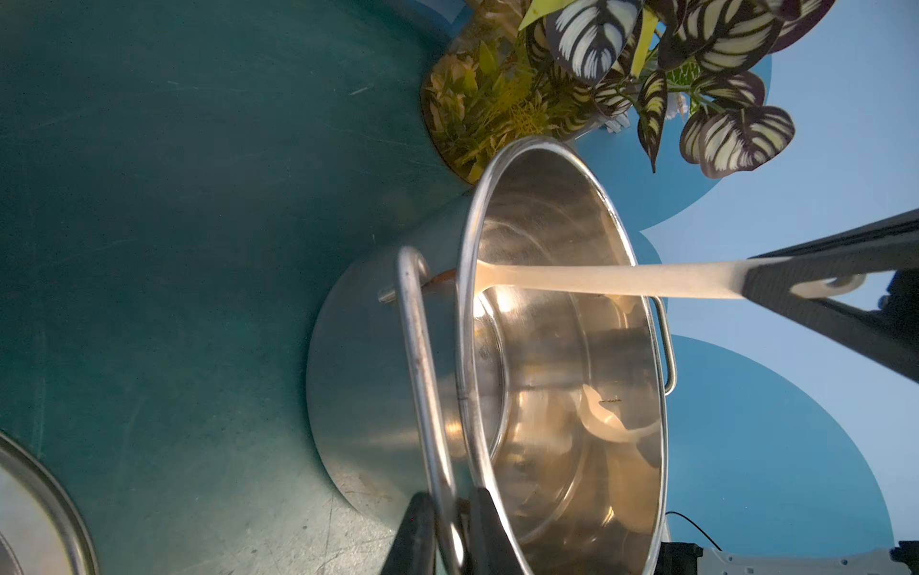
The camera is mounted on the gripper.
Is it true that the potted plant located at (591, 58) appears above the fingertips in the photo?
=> yes
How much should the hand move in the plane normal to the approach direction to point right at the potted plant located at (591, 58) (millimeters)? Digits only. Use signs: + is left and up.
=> (-85, 124)
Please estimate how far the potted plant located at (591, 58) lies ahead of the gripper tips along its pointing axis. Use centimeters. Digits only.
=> 17.9
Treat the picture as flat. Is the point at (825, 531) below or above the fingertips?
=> below
